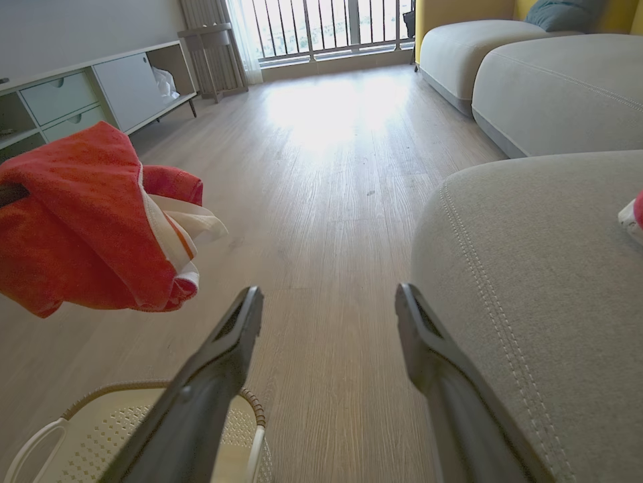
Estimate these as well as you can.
depth of the spot at pixel (78, 249)	0.22 m
the spot at pixel (218, 103) vs the spot at pixel (8, 246) closest	the spot at pixel (8, 246)
the spot at pixel (458, 155) → the spot at pixel (59, 253) length	1.31 m
the spot at pixel (394, 33)–the spot at pixel (78, 249) distance	3.52 m
the spot at pixel (394, 33) vs the spot at pixel (475, 145) farther	the spot at pixel (394, 33)
true distance the spot at pixel (8, 246) to the spot at pixel (475, 145)	1.43 m
depth margin the spot at pixel (458, 155) over the spot at pixel (59, 253)	1.05 m
